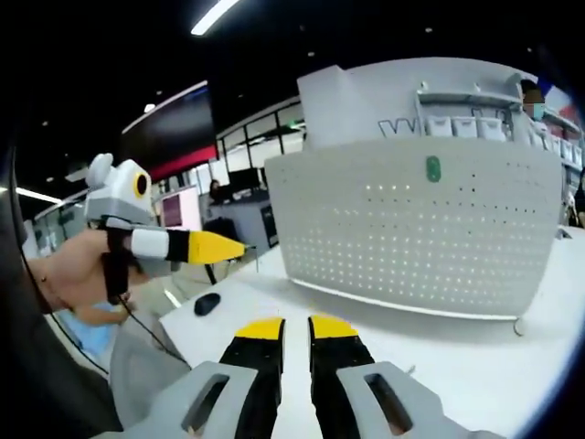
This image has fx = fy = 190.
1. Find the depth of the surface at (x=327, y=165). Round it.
38 centimeters.
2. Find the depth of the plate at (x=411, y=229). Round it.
32 centimeters.
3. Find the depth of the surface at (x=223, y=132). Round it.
454 centimeters.
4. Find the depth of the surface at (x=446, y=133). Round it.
137 centimeters.
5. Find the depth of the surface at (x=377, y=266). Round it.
39 centimeters.
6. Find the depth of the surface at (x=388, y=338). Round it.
31 centimeters.
